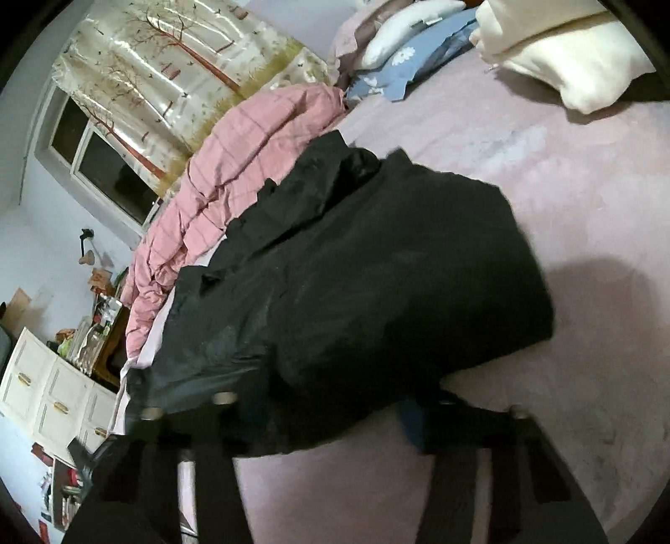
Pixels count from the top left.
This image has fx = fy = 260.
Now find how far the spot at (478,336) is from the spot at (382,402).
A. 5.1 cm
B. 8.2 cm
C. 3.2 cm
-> A.
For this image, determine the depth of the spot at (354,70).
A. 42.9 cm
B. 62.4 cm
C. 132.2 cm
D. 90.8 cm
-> B.
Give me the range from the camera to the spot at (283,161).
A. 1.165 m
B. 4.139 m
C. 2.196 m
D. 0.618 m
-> D.
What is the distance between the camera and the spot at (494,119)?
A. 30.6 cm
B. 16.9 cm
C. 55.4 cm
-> B.
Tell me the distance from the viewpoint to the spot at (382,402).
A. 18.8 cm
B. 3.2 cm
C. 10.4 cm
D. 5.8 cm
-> C.
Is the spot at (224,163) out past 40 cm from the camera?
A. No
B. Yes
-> B.
